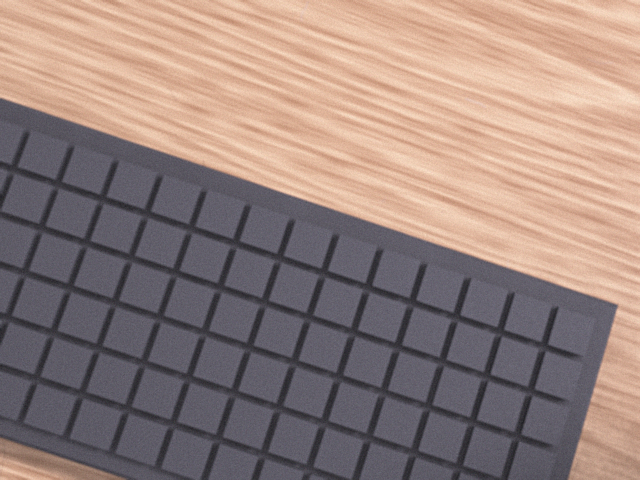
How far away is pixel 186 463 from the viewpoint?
0.964ft

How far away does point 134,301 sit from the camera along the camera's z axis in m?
0.30

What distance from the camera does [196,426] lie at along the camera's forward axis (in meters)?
0.29

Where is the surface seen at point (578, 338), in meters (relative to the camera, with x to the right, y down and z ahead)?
(0.106, 0.040, 0.305)

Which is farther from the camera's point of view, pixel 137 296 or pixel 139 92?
pixel 139 92

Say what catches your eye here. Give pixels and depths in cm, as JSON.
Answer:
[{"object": "keyboard", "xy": [265, 329], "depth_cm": 30.0}]

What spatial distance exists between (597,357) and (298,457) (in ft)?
0.43

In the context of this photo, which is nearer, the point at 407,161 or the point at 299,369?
the point at 299,369

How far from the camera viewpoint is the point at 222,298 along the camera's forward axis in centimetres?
30.0

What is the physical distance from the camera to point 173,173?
12.09 inches

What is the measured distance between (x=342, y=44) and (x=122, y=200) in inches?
4.64

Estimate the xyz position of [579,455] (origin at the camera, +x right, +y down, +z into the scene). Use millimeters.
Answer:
(111, 92, 318)

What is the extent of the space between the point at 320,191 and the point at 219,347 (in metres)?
0.08

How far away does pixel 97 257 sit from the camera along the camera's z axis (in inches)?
11.80

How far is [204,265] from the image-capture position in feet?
0.99

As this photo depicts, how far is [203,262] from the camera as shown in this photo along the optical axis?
0.30 m

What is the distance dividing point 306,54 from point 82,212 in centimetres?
11.8
